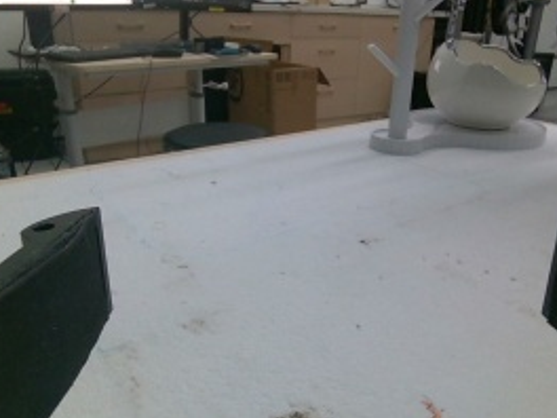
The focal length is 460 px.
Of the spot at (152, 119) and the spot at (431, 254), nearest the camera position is the spot at (431, 254).
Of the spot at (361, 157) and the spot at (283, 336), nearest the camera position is the spot at (283, 336).
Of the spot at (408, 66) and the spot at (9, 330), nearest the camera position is the spot at (9, 330).
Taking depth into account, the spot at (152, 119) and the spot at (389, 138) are 162 centimeters apart.
